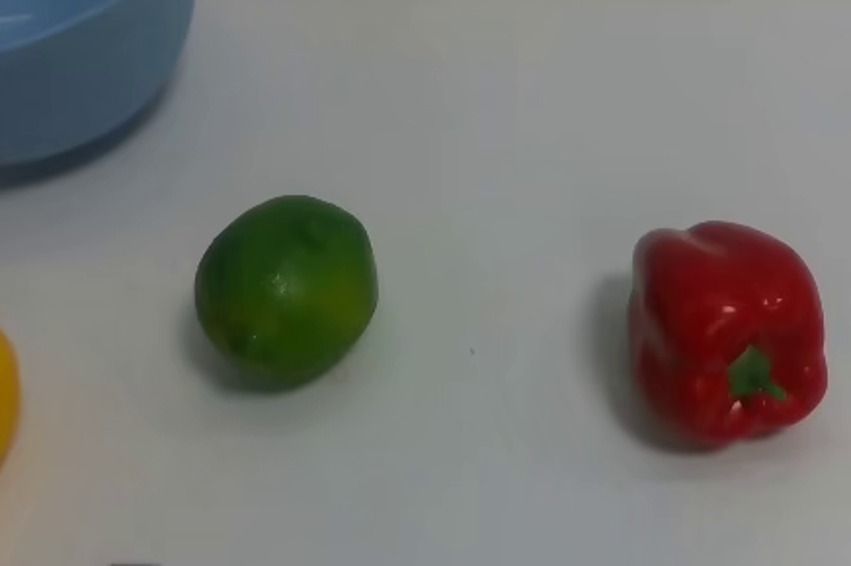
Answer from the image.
Question: How wide must the gripper open to fit around the lime? I need it in cm.
Answer: 7.5 cm.

Question: Find the distance between the lime and the camera. I need it in cm.
Answer: 44.1 cm.

